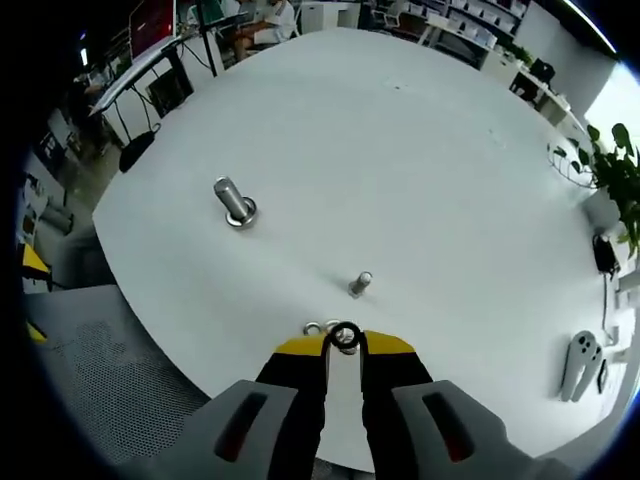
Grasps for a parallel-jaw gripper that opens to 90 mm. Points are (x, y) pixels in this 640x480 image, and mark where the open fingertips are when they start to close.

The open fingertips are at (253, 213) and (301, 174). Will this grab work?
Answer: No

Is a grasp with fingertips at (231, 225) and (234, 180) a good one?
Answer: Yes

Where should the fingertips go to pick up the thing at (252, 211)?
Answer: [[208, 217], [253, 179]]

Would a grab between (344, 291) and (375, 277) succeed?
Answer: Yes

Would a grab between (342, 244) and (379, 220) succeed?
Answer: No

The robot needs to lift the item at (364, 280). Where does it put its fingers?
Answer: [[344, 293], [375, 275]]

